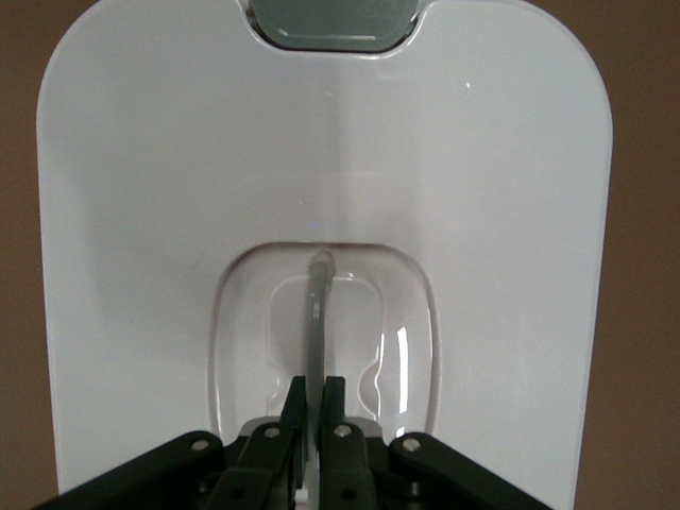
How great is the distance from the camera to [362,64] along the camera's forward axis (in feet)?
0.525

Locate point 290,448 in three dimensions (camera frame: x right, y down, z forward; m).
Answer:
(-0.015, 0.053, 0.115)

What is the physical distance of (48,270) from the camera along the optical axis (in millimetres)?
172

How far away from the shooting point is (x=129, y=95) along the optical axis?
0.159 metres

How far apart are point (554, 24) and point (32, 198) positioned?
223mm

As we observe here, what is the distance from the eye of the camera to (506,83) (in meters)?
0.161

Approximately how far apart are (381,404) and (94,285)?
0.137 meters

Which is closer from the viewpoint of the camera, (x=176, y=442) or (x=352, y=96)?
(x=176, y=442)

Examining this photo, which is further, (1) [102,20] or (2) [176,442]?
(1) [102,20]

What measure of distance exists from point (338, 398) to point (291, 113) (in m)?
0.109

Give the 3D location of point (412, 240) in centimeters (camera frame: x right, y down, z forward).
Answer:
(3.0, -0.8, 17.9)

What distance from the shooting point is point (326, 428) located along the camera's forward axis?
12.1 centimetres

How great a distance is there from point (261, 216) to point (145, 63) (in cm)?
7.3

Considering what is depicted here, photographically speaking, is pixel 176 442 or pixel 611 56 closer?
pixel 176 442

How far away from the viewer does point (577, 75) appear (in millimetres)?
160

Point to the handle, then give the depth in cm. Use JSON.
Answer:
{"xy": [317, 308], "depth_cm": 17.6}

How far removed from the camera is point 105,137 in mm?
162

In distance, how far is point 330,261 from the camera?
0.596 ft
